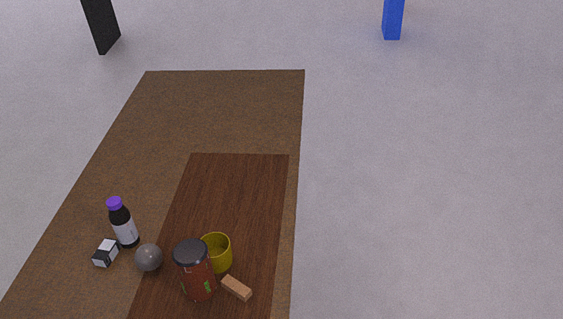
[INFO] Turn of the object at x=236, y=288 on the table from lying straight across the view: 37°
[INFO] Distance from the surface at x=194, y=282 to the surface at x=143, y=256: 5.6 inches
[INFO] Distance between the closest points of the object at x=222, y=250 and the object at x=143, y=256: 3.1 inches
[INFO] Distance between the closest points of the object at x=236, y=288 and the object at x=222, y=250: 0.8 inches
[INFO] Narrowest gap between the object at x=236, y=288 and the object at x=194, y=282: 0.3 inches
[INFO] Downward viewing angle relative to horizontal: 40°
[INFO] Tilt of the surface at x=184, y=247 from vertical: 90°
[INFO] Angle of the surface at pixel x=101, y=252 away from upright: 90°
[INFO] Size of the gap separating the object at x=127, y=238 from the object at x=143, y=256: 1.7 inches
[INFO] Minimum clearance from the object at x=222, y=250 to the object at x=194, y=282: 0.2 inches
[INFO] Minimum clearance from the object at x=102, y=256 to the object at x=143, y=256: 2.4 inches
